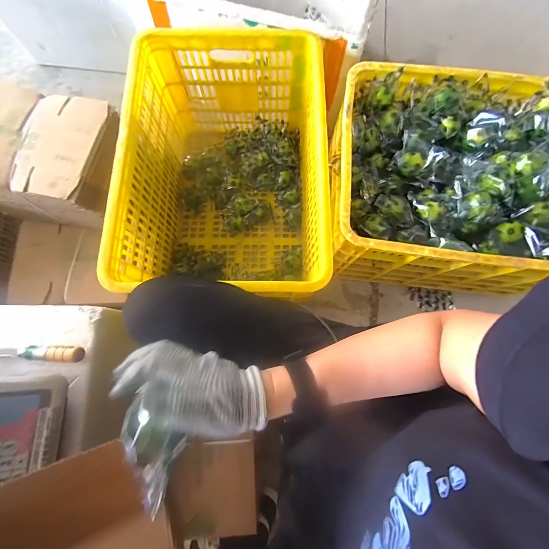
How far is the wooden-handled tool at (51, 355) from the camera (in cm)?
41.8
